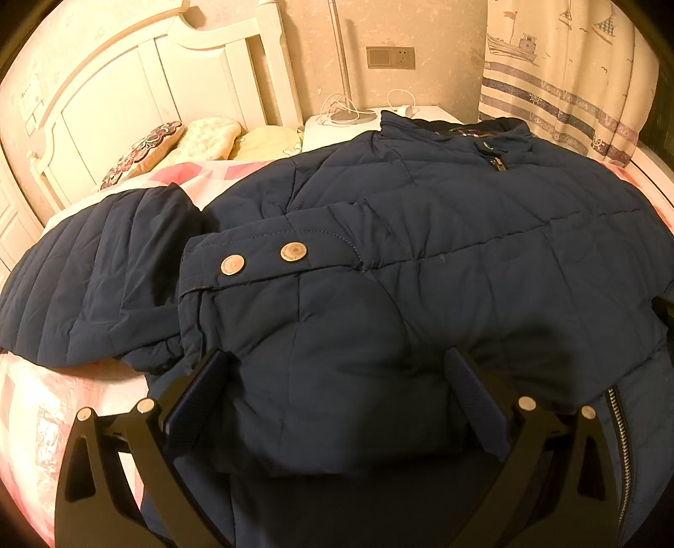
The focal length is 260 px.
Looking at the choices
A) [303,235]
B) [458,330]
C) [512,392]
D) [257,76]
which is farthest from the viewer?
[257,76]

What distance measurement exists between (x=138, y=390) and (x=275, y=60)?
0.91 meters

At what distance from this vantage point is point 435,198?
5.91 inches

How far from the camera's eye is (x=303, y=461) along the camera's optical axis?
80mm

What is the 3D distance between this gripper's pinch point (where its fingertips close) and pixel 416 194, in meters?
0.10

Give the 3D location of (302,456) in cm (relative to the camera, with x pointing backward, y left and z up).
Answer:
(-8.1, 1.3, -6.7)

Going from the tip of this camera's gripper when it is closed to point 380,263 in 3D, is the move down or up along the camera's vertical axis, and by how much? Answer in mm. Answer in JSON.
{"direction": "up", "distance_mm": 42}

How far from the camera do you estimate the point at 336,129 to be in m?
0.69

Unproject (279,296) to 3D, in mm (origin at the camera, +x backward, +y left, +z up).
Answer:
(-117, 26, -8)

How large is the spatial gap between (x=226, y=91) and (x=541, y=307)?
991 mm

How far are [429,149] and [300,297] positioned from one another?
0.615 ft

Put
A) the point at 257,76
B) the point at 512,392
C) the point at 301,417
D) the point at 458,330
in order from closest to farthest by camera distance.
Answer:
the point at 512,392
the point at 301,417
the point at 458,330
the point at 257,76

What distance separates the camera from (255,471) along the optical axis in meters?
0.08

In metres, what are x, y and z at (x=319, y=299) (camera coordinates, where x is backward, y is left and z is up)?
(-0.116, 0.008, -0.009)

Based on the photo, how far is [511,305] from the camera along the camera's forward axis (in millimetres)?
108

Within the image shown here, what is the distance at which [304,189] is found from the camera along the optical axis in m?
0.19

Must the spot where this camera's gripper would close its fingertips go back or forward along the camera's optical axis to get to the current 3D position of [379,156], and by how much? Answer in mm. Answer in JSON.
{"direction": "forward", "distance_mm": 76}

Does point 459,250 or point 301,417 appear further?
point 459,250

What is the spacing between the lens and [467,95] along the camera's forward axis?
744 mm

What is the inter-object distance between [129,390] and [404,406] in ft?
0.56

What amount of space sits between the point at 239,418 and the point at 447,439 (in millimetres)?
86

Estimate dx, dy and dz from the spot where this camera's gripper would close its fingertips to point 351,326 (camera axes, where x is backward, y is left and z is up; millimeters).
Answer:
(23, -6, 15)

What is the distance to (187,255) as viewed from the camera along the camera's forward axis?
0.13 m

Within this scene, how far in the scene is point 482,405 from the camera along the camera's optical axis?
71 millimetres

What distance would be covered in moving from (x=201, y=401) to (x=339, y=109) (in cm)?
94.7

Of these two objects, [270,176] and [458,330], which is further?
[270,176]

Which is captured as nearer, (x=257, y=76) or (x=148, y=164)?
(x=148, y=164)
